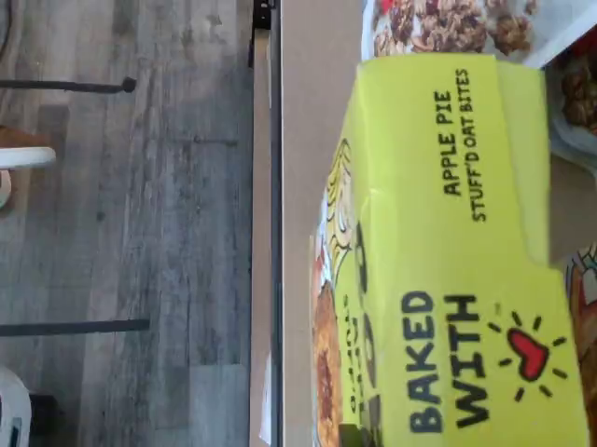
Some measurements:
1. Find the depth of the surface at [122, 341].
95.6 centimetres
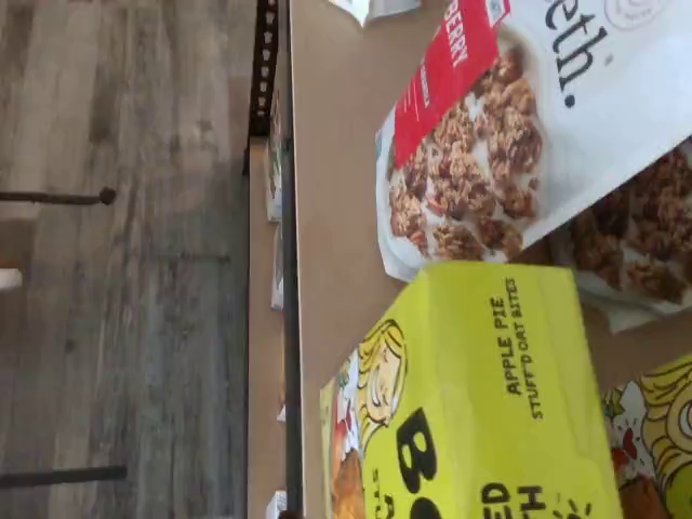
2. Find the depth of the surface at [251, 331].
101.3 centimetres
